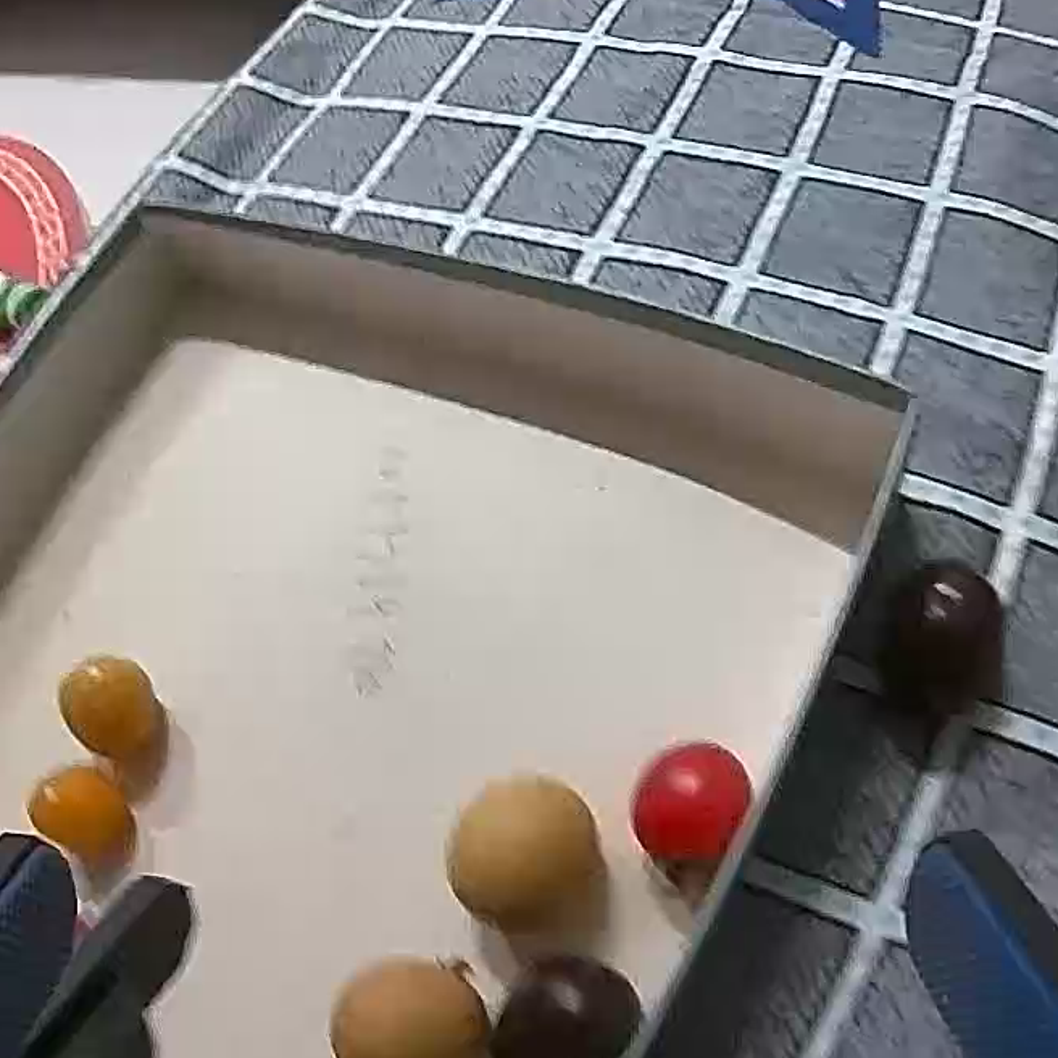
If the robot grabbed the red tomato located at x=694, y=795 when it meant to grab the kiwi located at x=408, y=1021, did it err to the left or right? right
Which direction, left or right, is a sideways-moving arm going if it passes over the red tomato located at x=694, y=795 before the kiwi? left
If the photo were a map with north at the top, would the kiwi be south of the red tomato located at x=694, y=795? yes
